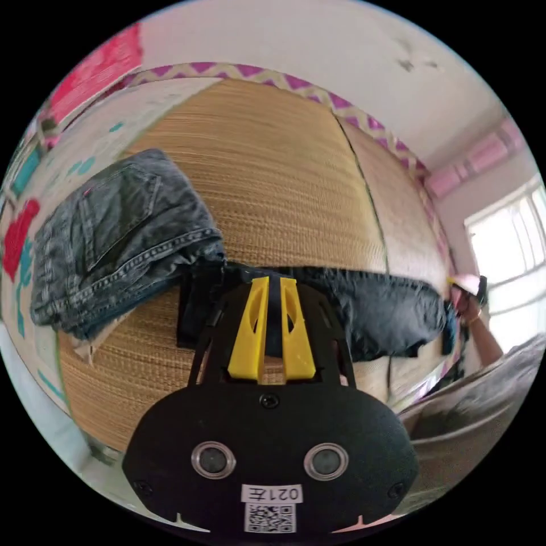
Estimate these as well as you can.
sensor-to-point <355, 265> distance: 45.5 centimeters
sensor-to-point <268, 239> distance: 38.3 centimeters
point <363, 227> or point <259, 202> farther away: point <363, 227>
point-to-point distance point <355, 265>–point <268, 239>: 28.1 centimeters
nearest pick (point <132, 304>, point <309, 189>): point <132, 304>
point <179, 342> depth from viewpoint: 27.2 centimeters
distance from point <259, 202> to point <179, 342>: 38.6 centimeters
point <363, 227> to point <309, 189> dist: 24.5 centimeters
